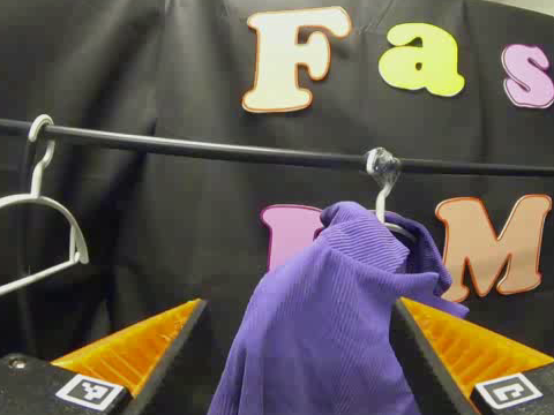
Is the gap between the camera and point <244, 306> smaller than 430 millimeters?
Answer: no
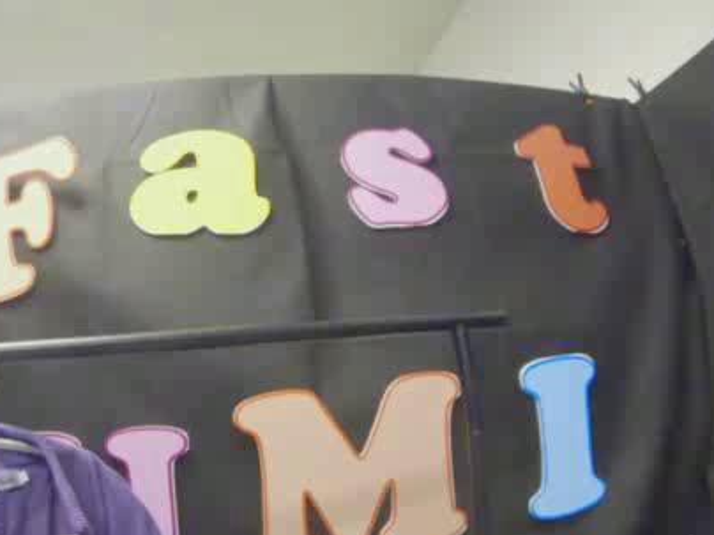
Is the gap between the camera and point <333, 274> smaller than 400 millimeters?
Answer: no
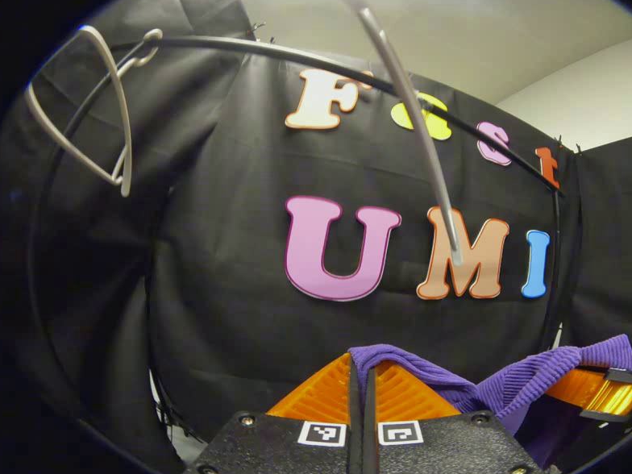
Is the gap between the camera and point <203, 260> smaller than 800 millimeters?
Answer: yes
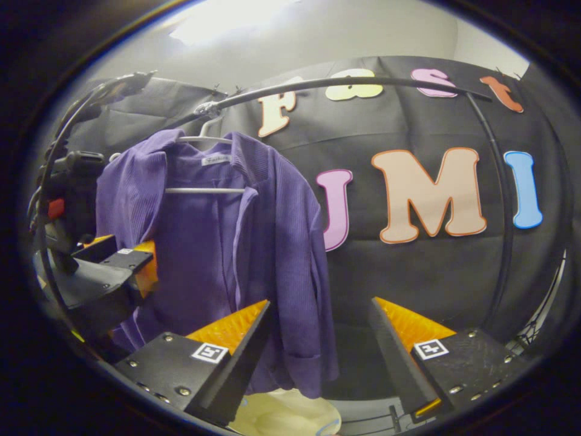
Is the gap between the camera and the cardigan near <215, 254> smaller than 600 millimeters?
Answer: yes
